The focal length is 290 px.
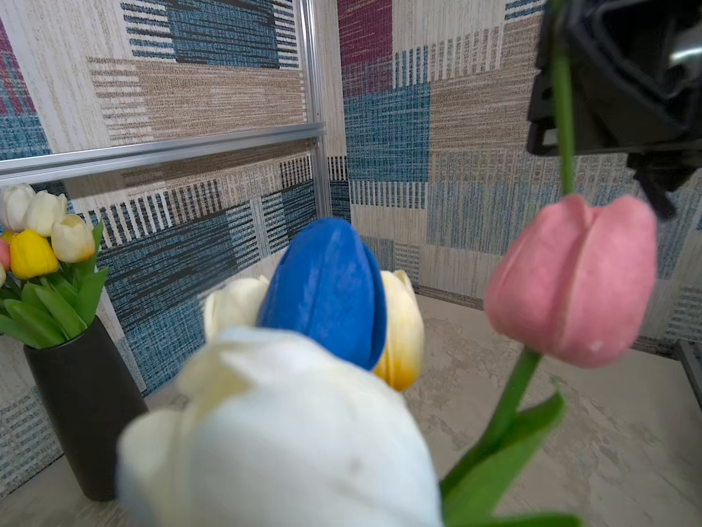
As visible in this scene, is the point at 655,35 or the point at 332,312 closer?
the point at 332,312

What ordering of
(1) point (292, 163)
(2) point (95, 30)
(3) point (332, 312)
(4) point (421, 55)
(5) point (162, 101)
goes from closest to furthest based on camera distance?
(3) point (332, 312), (2) point (95, 30), (5) point (162, 101), (4) point (421, 55), (1) point (292, 163)

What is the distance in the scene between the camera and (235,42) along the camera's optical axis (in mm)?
547

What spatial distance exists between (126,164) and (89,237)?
17.2 centimetres

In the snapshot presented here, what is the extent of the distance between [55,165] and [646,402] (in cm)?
85.3

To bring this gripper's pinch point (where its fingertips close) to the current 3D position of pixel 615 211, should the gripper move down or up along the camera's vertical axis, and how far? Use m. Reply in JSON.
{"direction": "up", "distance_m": 0.061}

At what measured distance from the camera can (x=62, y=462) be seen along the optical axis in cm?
39.0

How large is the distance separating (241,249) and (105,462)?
0.423m

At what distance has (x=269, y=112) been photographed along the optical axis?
2.143 ft

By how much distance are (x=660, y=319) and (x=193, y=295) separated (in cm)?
85.9

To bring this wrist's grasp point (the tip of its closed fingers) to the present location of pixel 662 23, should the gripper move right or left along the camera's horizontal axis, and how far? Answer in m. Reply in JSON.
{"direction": "right", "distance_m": 0.144}

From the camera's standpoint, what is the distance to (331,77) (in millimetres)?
715

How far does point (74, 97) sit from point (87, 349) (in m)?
0.326

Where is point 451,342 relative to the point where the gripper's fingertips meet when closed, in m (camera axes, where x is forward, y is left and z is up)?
(0.502, -0.200, -0.092)

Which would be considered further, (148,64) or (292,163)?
(292,163)

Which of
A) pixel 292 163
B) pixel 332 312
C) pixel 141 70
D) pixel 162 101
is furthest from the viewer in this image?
pixel 292 163

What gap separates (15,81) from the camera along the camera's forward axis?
307 mm

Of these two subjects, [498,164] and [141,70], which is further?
[498,164]

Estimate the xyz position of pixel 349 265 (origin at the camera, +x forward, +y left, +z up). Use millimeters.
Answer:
(78, 1, 0)

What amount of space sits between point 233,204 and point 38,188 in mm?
320

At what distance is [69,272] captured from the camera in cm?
29.1

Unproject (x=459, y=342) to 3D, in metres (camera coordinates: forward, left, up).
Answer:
(0.596, -0.201, -0.139)

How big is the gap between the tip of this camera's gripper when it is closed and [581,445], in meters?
0.472

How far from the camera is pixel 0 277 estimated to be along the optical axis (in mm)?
222

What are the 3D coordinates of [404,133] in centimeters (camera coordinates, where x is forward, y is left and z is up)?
(68.3, -11.7, 27.8)

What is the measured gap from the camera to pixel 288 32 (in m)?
0.654

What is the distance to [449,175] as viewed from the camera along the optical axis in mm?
669
